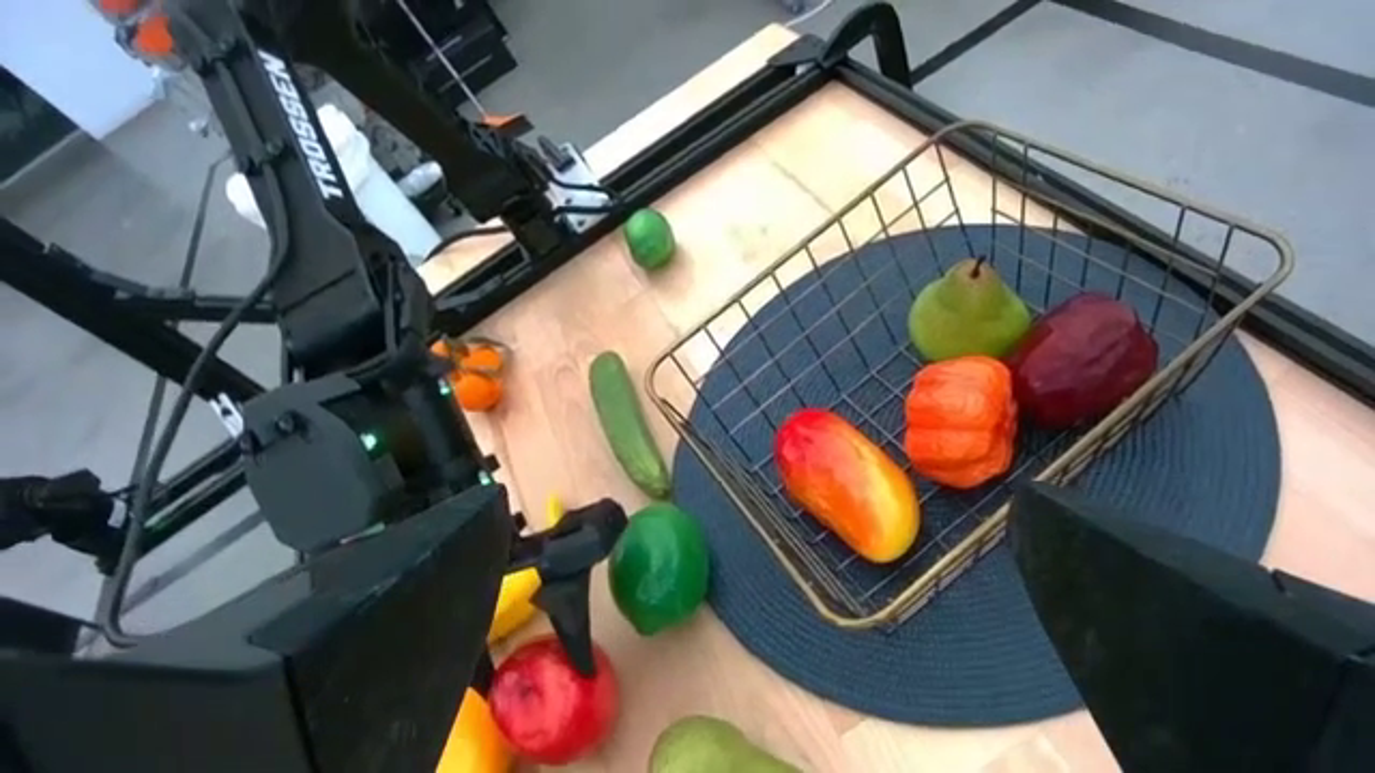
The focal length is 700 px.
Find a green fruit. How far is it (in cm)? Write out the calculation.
Pixel: (656, 565)
Opposite edges: (633, 516), (684, 617)
Span in pixels = sqrt((684 - 633)^2 + (617 - 516)^2) = 113 px
Actual span ≈ 7.3 cm
Distance = focal length * actual span / span in pixels = 700 * 7.3 / 113 = 45.2 cm
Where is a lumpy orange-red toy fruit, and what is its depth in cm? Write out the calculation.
Pixel: (961, 406)
Opposite edges: (960, 359), (960, 486)
Span in pixels = 486 - 359 = 127 px
Actual span ≈ 7.5 cm
Distance = focal length * actual span / span in pixels = 700 * 7.5 / 127 = 41.3 cm
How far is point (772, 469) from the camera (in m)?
0.51
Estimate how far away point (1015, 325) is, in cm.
44.4
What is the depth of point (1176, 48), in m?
1.68
